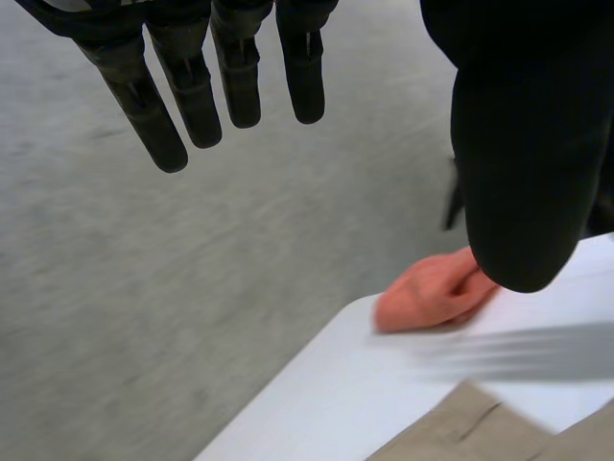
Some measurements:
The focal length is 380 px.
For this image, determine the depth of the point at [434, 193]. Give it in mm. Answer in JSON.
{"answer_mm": 1439}

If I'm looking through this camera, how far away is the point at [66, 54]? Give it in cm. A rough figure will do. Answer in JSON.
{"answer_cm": 68}

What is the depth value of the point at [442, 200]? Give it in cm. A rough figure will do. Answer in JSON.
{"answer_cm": 147}

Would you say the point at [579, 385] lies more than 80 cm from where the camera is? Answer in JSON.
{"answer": false}

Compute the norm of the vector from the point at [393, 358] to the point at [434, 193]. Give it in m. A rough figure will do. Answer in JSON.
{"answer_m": 1.01}

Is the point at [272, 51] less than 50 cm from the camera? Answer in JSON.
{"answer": false}

